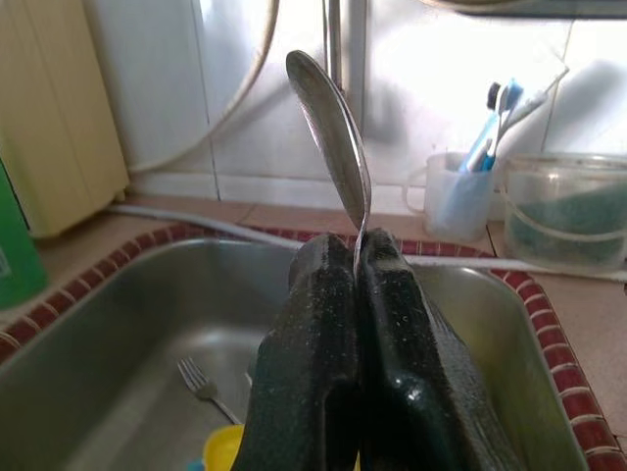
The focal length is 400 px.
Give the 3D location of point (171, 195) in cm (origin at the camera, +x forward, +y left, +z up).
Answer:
(53.5, 18.8, 4.5)

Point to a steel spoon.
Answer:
(334, 128)

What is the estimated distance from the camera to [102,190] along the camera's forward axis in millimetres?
466

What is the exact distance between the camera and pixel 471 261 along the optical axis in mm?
378

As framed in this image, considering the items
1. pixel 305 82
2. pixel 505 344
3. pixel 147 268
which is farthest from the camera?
pixel 147 268

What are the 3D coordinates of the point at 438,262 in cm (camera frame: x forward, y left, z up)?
(38.6, -12.4, -3.2)

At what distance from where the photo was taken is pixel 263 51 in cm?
37.7

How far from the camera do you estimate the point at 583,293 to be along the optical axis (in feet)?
1.080

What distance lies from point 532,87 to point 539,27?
0.089m

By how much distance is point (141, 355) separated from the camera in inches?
17.12

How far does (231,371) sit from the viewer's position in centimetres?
45.9

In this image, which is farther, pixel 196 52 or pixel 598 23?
pixel 196 52

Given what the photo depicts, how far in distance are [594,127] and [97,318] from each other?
20.25 inches

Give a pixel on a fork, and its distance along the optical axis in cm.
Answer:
(201, 384), 44.4 cm

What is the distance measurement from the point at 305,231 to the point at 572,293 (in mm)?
259

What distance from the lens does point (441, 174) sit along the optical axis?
389 mm

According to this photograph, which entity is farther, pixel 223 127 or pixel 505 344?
pixel 223 127

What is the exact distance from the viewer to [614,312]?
309 millimetres

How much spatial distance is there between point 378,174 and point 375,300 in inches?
15.88
